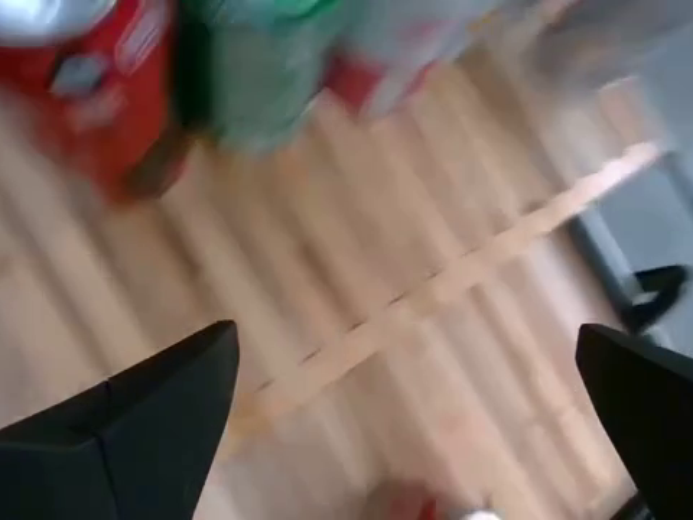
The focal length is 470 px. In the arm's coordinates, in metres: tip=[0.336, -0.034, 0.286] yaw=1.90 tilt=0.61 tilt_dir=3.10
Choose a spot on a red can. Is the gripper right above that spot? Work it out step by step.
Red can: pixel (88, 80)
Where the gripper would land: (333, 347)
Offset right in the image ≈ -0.085 m
Offset up in the image ≈ 0.068 m
Image right, in the arm's axes = (cos(yaw), sin(yaw)) = (cos(1.90), sin(1.90)) = (-0.323, 0.946)
Image up, in the arm's axes = (-sin(yaw), cos(yaw)) = (-0.946, -0.323)
Move = offset right × image right + offset up × image up = -0.085 × (-0.323, 0.946) + 0.068 × (-0.946, -0.323) = (-0.037, -0.102) m
Goal = tip + move = (0.336, -0.034) + (-0.037, -0.102) = (0.299, -0.136) m
Distance to move = √((-0.037)² + (-0.102)²) = 0.109 m
Lined up (within 0.02 m)? 0.109 ≥ 0.02, so no
